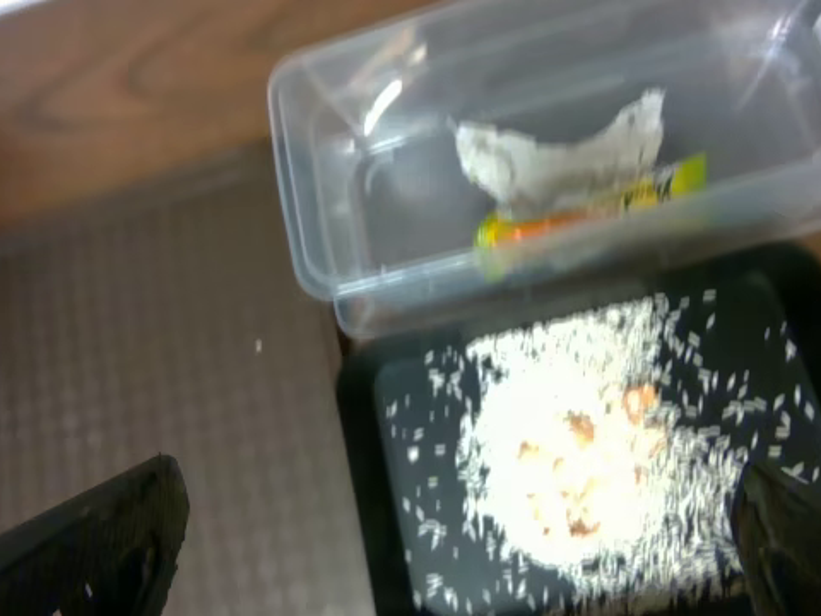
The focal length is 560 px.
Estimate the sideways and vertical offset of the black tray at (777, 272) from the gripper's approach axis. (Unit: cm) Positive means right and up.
[18.5, -4.3]
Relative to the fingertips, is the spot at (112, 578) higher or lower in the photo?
lower
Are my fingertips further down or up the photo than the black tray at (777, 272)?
down
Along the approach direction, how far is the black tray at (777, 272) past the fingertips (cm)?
22.6
